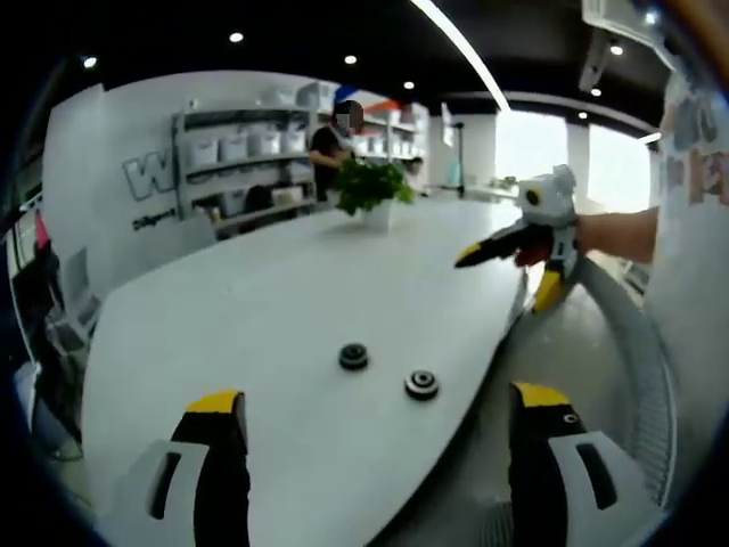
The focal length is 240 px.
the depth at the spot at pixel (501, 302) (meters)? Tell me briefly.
Close to 0.45 metres.
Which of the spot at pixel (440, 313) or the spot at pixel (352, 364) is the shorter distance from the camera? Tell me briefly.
Pretty sure it's the spot at pixel (352, 364).
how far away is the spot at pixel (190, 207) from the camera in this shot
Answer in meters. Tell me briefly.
The depth is 1.87 metres.
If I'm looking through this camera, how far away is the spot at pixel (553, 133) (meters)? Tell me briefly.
It's 3.22 metres away.
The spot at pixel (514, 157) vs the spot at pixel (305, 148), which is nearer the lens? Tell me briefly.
Going with the spot at pixel (305, 148).
